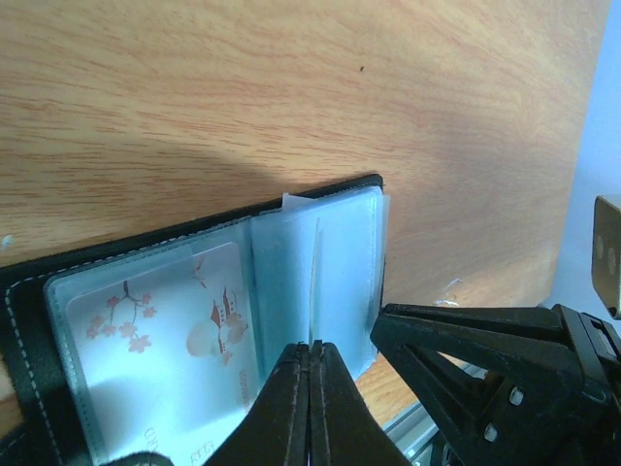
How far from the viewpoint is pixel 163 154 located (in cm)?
11.2

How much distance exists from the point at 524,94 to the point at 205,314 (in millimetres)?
327

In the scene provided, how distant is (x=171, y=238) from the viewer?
0.12 meters

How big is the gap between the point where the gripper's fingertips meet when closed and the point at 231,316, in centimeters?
4.5

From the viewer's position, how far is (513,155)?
330 mm

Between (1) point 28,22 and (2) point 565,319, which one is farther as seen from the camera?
(2) point 565,319

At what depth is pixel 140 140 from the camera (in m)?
0.11

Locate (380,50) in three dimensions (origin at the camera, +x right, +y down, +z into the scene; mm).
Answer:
(34, -83, 175)

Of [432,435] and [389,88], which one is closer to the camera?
[389,88]

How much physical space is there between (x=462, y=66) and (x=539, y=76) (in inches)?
6.33

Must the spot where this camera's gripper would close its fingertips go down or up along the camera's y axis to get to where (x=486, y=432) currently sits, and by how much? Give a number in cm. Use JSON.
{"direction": "down", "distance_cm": 4.9}

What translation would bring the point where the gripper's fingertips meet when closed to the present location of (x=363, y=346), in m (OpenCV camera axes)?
(0.027, 0.024, 0.093)

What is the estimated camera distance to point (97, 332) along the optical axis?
9.9cm

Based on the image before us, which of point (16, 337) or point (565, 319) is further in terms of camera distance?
point (565, 319)

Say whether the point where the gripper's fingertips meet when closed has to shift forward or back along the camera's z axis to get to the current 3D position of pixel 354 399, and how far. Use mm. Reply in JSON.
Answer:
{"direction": "back", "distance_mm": 30}

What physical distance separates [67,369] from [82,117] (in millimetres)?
64

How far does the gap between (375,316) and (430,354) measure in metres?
0.03

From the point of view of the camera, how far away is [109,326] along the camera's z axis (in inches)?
4.00

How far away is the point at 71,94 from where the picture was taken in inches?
3.65

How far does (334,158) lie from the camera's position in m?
0.17

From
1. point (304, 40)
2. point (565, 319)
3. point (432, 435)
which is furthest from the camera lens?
point (432, 435)

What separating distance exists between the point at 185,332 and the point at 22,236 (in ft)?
0.17

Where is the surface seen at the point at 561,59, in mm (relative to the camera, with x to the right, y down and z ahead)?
(257, -172, 381)

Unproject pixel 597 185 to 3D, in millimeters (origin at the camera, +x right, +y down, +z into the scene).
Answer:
(411, -63, 534)

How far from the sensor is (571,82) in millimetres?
423

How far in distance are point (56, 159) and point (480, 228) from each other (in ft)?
0.96

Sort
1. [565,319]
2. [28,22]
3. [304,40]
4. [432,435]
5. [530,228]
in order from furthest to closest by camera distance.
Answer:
[530,228] > [432,435] > [565,319] > [304,40] > [28,22]
